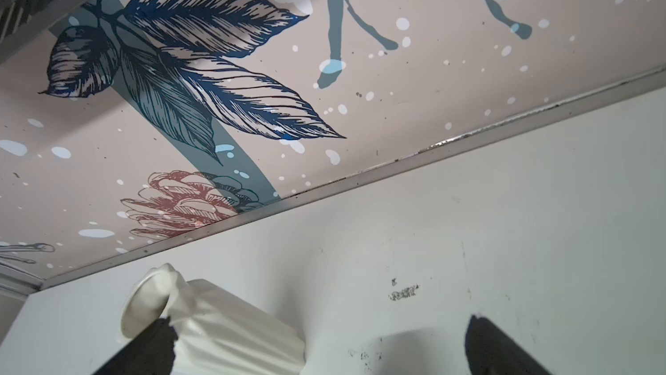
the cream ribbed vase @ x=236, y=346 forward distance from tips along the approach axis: 8.7 centimeters
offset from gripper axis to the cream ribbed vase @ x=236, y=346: left by 6.8 centimeters; down by 13.7 centimeters
